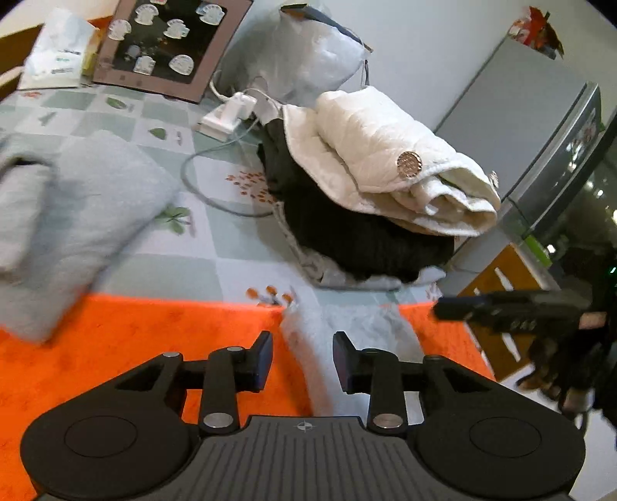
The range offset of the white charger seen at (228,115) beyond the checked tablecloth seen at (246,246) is 13.4 cm.
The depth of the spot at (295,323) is 23.1 cm.
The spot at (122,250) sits 21.0 cm from the camera.
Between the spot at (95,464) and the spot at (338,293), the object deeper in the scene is the spot at (338,293).
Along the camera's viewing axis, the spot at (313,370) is 20.0 cm out.
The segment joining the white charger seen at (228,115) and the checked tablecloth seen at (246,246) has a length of 28.5 cm.
